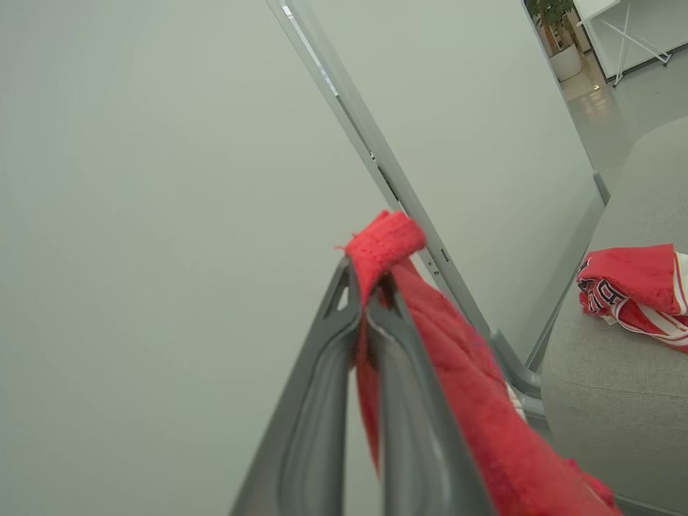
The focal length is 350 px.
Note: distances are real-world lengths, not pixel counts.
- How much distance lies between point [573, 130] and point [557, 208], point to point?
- About 385 mm
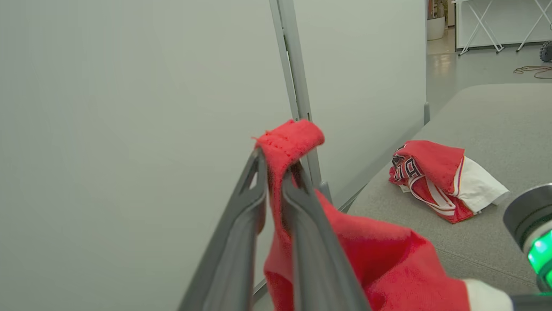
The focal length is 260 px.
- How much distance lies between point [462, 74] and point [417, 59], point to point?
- About 2127 mm
